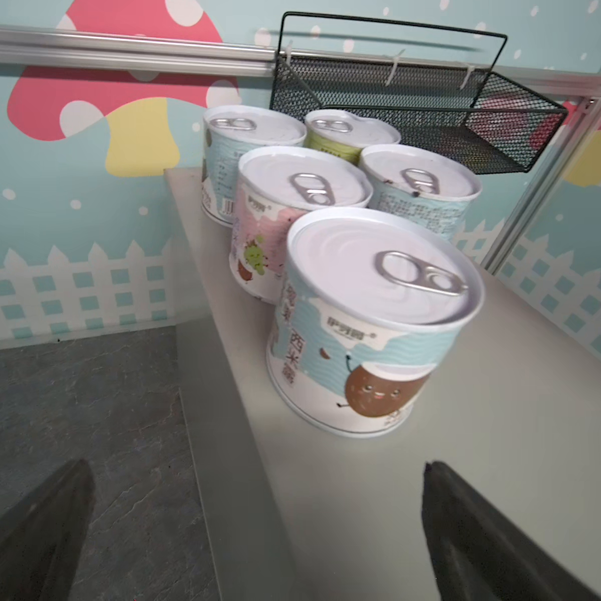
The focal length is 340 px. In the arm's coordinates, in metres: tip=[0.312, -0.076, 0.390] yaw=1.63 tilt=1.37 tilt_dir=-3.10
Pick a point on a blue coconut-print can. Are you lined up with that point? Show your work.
Blue coconut-print can: pixel (426, 189)
Going straight down, the gripper lands at: (243, 530)
Error right in the image ≈ 0.100 m
Error up in the image ≈ 0.145 m
Image right, in the arm's axes = (cos(yaw), sin(yaw)) = (cos(1.63), sin(1.63)) = (-0.059, 0.998)
Image up, in the arm's axes = (-sin(yaw), cos(yaw)) = (-0.998, -0.059)
Move = error right × image right + error up × image up = 0.100 × (-0.059, 0.998) + 0.145 × (-0.998, -0.059) = (-0.151, 0.091) m
Goal = tip + move = (0.312, -0.076) + (-0.151, 0.091) = (0.161, 0.015) m
Length of the move = √((-0.151)² + 0.091²) = 0.176 m
Lined up (within 0.02 m)? 0.176 ≥ 0.02, so no
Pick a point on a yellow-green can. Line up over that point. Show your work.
Yellow-green can: pixel (343, 132)
Going straight down, the gripper lands at: (243, 530)
Error right in the image ≈ 0.068 m
Error up in the image ≈ 0.229 m
Image right, in the arm's axes = (cos(yaw), sin(yaw)) = (cos(1.63), sin(1.63)) = (-0.059, 0.998)
Image up, in the arm's axes = (-sin(yaw), cos(yaw)) = (-0.998, -0.059)
Move = error right × image right + error up × image up = 0.068 × (-0.059, 0.998) + 0.229 × (-0.998, -0.059) = (-0.233, 0.054) m
Goal = tip + move = (0.312, -0.076) + (-0.233, 0.054) = (0.079, -0.022) m
Length of the move = √((-0.233)² + 0.054²) = 0.239 m
Lined up before the move (within 0.02 m)? 0.239 ≥ 0.02, so no
